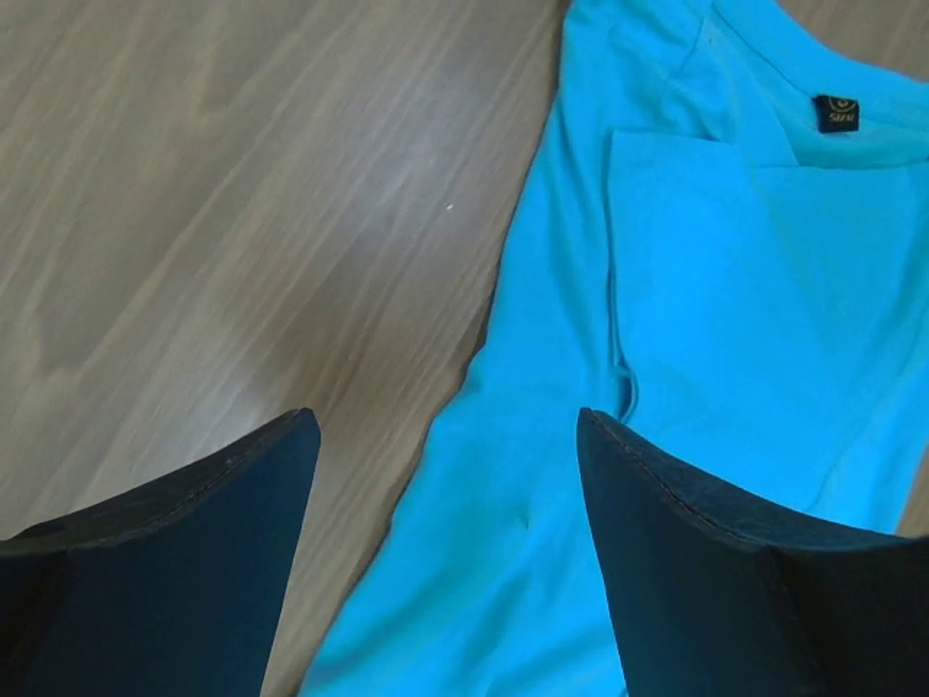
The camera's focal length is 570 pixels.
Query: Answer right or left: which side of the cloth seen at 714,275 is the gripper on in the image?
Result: left
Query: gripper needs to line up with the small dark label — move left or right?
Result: right
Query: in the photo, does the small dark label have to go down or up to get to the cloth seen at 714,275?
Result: down
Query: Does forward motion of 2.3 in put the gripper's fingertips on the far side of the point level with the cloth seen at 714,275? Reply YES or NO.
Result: NO
